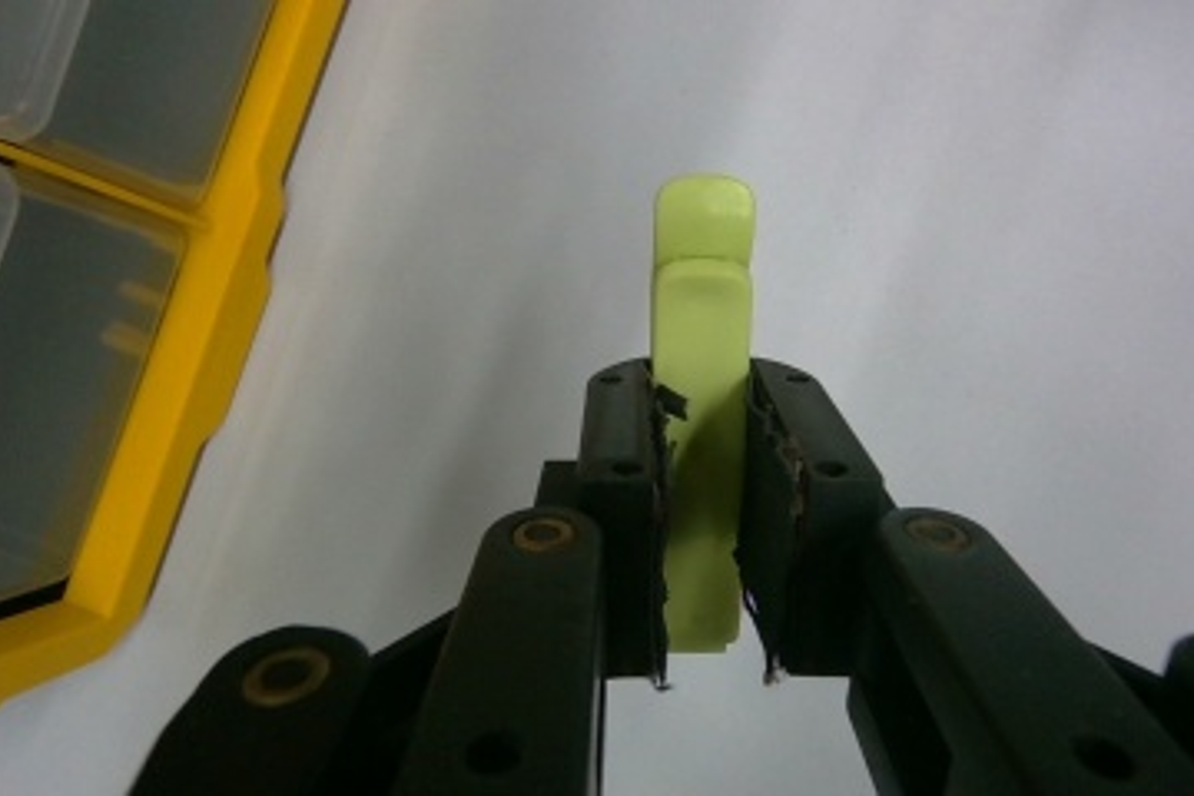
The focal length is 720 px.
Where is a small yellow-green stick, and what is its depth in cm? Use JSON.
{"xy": [704, 213], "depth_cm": 8.0}
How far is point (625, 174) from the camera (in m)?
0.231
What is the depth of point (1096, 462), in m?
0.221
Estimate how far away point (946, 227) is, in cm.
22.4
